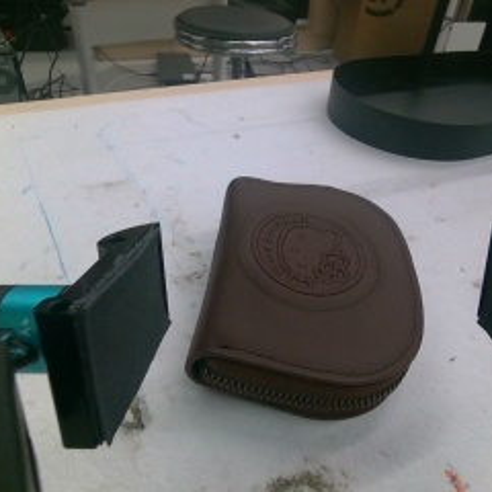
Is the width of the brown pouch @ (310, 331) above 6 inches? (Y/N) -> N
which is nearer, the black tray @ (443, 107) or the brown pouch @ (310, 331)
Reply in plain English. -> Of the two, the black tray @ (443, 107) and the brown pouch @ (310, 331), the one nearest the camera is the brown pouch.
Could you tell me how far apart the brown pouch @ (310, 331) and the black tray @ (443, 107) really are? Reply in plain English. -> The distance from the brown pouch @ (310, 331) to the black tray @ (443, 107) is 358 millimetres.
